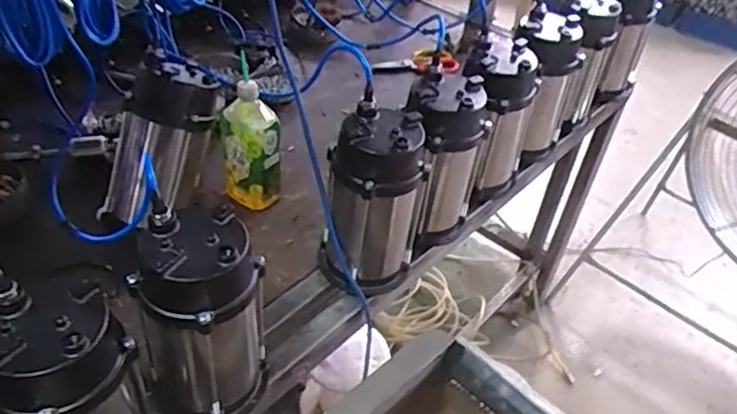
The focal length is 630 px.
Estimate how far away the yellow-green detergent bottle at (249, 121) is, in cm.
100.8
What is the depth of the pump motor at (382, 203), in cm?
89.3
